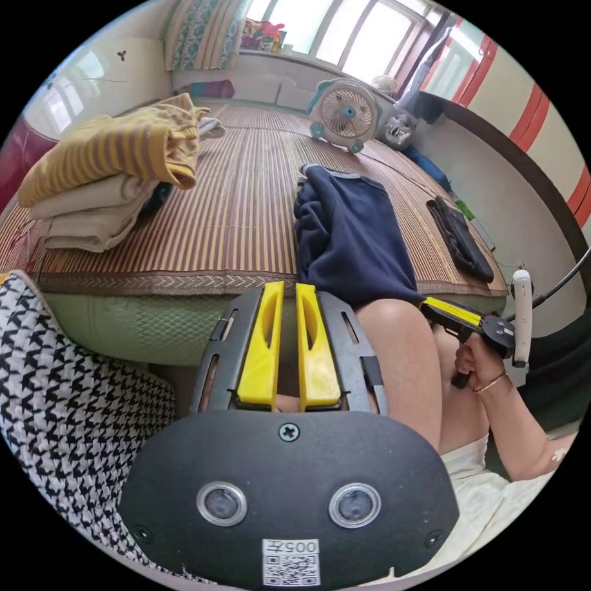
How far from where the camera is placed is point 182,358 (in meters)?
0.226

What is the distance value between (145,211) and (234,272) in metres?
0.227

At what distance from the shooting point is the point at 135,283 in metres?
0.190

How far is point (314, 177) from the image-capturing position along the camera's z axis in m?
0.311

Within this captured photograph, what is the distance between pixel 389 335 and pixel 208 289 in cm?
22.8

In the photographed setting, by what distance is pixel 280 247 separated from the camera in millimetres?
283

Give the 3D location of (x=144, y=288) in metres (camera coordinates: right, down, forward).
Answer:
(-0.201, -0.009, 0.192)

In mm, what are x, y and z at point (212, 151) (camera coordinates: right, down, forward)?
(-228, -398, 372)

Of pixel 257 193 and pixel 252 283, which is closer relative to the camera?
pixel 252 283

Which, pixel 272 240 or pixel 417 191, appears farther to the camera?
pixel 417 191

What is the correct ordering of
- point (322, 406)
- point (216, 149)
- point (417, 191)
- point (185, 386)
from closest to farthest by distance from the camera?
1. point (322, 406)
2. point (216, 149)
3. point (185, 386)
4. point (417, 191)

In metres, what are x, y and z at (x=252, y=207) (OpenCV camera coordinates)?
(-0.078, -0.158, 0.300)

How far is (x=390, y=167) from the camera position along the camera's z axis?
75.7 centimetres

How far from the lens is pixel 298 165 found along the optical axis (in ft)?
1.381

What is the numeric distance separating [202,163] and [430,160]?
6.945 feet

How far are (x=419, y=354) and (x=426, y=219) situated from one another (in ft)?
2.071

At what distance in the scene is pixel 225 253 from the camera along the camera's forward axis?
0.817 ft

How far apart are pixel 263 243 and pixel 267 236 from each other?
1.6 cm

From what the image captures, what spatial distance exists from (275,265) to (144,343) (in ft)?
0.740

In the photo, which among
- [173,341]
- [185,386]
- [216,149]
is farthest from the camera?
[185,386]

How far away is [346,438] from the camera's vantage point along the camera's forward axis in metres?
0.046

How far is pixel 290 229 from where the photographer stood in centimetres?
30.7

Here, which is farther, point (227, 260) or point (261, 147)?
point (261, 147)
